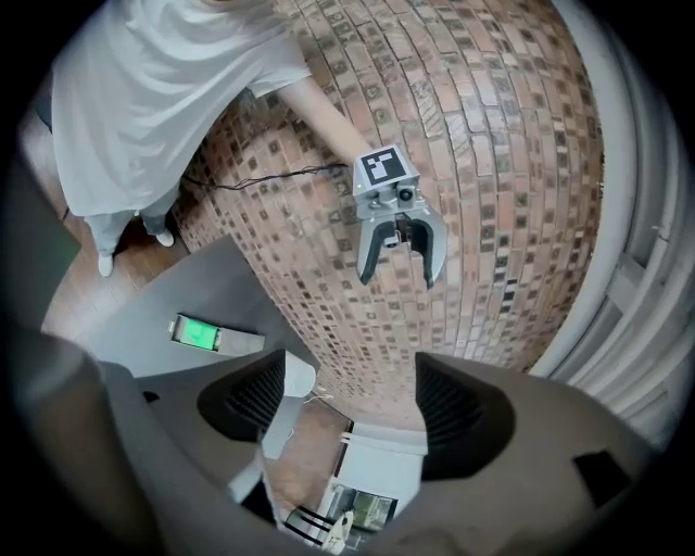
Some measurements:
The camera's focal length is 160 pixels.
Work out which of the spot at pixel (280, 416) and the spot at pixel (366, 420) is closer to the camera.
the spot at pixel (280, 416)
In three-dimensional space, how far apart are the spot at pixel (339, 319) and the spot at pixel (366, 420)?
314.1 centimetres
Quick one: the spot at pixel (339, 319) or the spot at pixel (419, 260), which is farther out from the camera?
the spot at pixel (339, 319)
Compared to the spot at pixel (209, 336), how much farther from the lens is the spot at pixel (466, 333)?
12.5 centimetres
